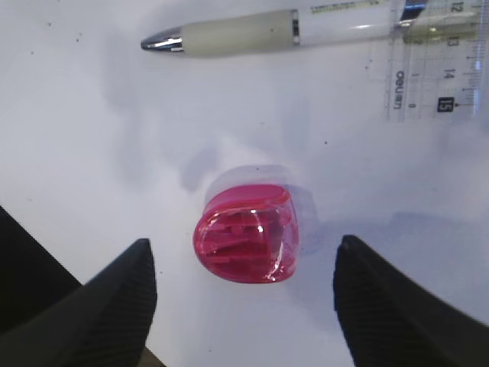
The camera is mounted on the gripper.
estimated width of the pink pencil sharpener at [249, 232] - 4 centimeters.
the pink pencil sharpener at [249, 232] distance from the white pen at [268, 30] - 7 centimeters.
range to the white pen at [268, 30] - 13 centimeters.
